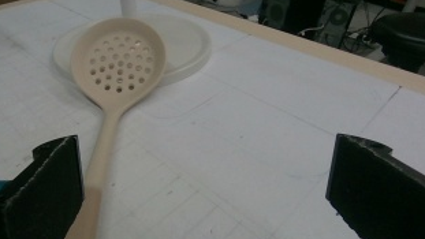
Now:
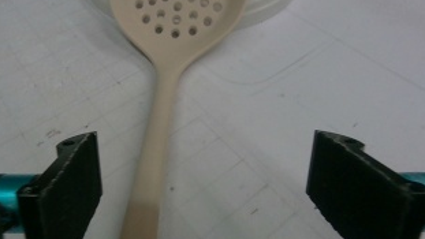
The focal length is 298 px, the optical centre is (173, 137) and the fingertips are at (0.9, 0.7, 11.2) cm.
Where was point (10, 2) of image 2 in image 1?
out of view
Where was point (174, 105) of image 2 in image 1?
[116, 134]
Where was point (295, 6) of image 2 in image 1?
[206, 69]
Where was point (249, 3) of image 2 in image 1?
[170, 67]
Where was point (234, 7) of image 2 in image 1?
[158, 69]
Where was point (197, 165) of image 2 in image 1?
[131, 169]
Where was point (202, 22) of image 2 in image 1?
[138, 81]
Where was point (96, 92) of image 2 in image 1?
[61, 130]
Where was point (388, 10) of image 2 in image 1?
[268, 67]
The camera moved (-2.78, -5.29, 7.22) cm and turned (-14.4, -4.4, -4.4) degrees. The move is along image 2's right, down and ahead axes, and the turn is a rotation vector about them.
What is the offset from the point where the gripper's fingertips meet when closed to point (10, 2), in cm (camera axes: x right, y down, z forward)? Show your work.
Match in image 1: out of view, so can't triangulate
Estimated depth ≈ 26.8 cm
Right of the camera ≈ -14.8 cm
Down from the camera ≈ -12.3 cm
From the fingertips = (right, down, depth) - fingertips = (-14.8, -12.3, 26.8) - (0.9, 0.7, 11.2) = (-15.7, -13.0, 15.6) cm
Between the fingers? no
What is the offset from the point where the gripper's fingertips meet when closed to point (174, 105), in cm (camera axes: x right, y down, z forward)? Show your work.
Match in image 1: (116, 134)
Lens distortion: small
With the camera's turn undone = (116, 134) rotated by (14.4, 4.4, 4.4) degrees = (141, 54)
Disparity in y = 54 - 105 = -51 px
Pixels from centre = 54 - 137 = -83 px
Depth = (focal length * move down - pixels from centre * move ahead) / disparity = (298 * (-5.29) - (-83) * 7.22) / (-51) = (-1576.42 - (-599.26)) / (-51) = -977.16 / (-51) = 19.2 cm
Right of the camera = (x - centre x) * depth / focal length = (174 - 173) * 19.2 / 298 = 0.1 cm
Down from the camera = (y - centre y) * depth / focal length = (105 - 137) * 19.2 / 298 = -2.1 cm
From the fingertips = (right, down, depth) - fingertips = (0.1, -2.1, 19.2) - (0.9, 0.7, 11.2) = (-0.8, -2.8, 8.0) cm
Between the fingers? no
